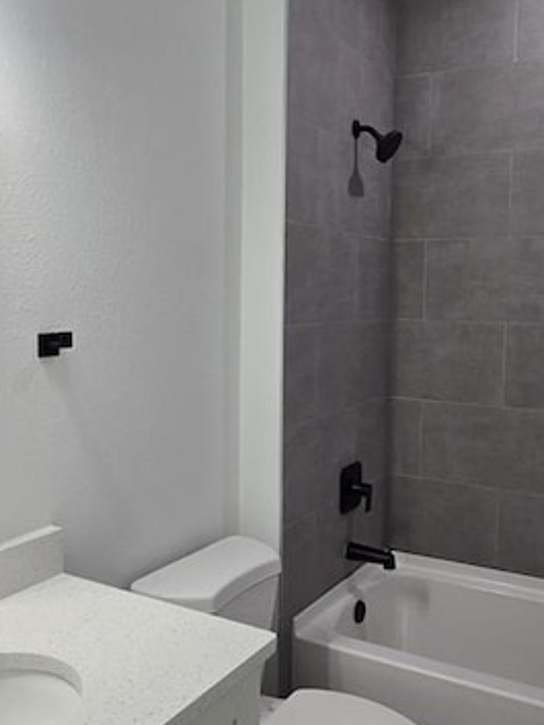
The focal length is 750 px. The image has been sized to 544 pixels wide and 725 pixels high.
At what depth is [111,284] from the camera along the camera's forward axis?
1.73m

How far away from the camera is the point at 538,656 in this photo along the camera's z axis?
8.14ft

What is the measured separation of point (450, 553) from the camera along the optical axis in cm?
276

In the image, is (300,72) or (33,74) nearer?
(33,74)

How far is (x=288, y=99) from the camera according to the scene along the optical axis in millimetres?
2072

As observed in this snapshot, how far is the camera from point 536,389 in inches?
101

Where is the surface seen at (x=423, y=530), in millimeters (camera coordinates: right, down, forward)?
(575, 633, 2805)

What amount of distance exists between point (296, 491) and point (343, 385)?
44 centimetres

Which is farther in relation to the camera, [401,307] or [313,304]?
[401,307]

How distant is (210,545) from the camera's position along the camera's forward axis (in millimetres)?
2087

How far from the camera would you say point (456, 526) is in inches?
108

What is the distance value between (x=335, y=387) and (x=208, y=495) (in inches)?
23.2

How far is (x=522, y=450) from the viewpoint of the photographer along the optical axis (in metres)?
2.60

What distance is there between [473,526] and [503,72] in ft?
5.25

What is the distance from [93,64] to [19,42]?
0.20 m

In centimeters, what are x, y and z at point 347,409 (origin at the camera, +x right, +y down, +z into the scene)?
(26, 16, 253)

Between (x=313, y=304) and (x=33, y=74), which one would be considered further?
(x=313, y=304)

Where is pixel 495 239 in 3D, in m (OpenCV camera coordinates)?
(0.79, -0.43, 2.60)

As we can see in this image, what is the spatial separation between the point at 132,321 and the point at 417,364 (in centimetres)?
131

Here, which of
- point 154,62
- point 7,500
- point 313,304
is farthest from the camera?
point 313,304

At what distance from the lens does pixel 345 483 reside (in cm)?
251

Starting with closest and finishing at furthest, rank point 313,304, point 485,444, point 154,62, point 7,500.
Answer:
point 7,500, point 154,62, point 313,304, point 485,444

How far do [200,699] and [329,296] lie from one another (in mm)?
1474
